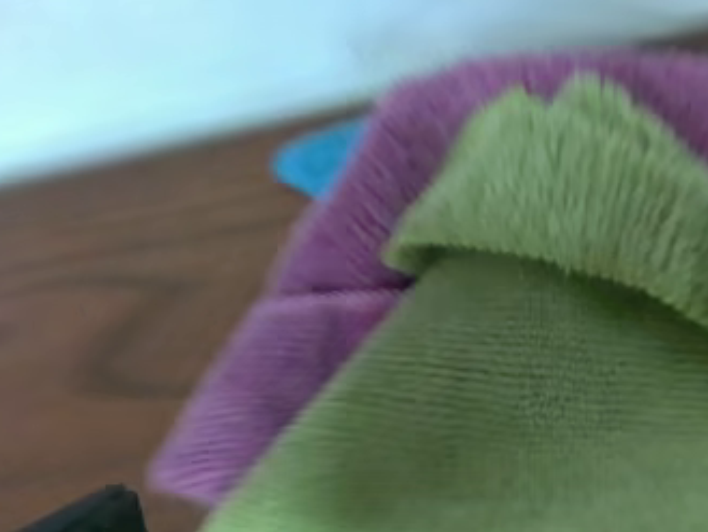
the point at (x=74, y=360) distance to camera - 29.0 cm.
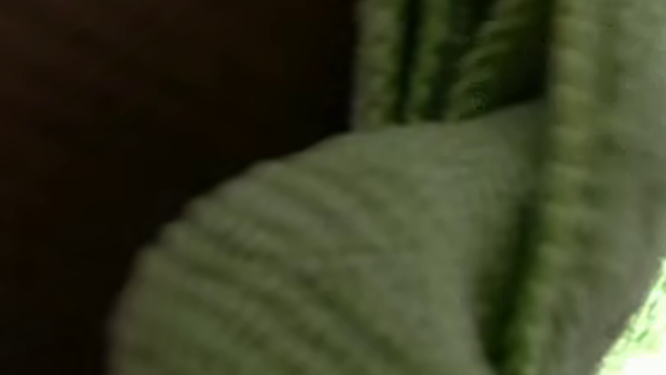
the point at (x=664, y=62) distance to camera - 6.4 cm.
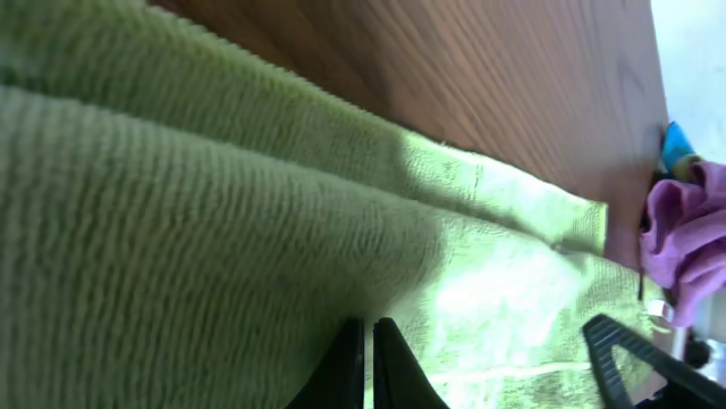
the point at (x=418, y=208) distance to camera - 12.3 cm.
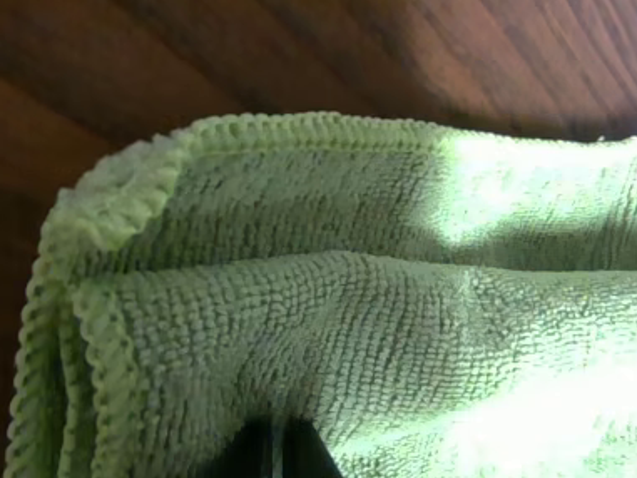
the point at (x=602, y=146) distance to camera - 13.8 cm.
